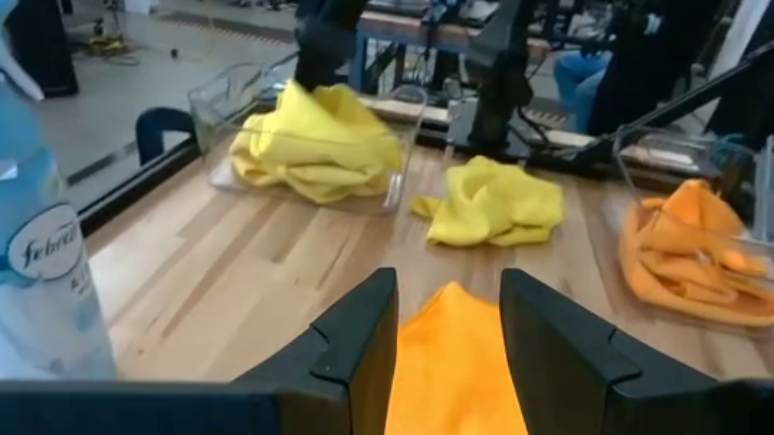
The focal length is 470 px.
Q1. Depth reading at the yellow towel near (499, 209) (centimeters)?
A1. 51.2 centimeters

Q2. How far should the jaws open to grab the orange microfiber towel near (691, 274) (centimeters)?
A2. 9.7 centimeters

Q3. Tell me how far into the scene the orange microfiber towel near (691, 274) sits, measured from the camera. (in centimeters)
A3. 44.6 centimeters

